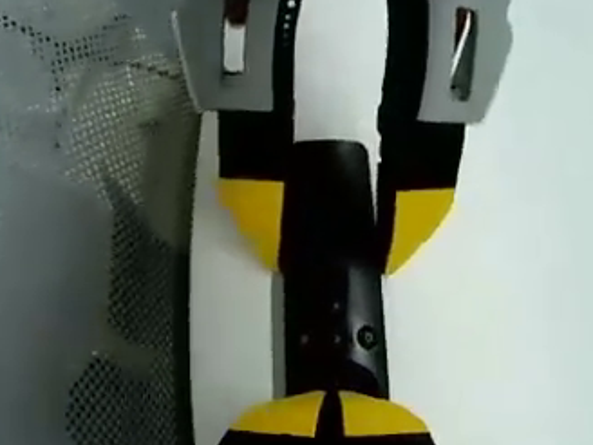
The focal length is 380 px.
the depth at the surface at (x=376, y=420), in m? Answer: Approximately 0.087 m
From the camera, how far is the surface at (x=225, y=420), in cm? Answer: Approximately 14.0 cm
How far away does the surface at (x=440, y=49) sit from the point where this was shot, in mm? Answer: Approximately 92 mm
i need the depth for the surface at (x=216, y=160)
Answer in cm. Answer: Approximately 18.5 cm
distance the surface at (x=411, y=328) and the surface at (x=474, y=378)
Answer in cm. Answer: Approximately 3.7 cm
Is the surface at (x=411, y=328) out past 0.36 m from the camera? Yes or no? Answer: No
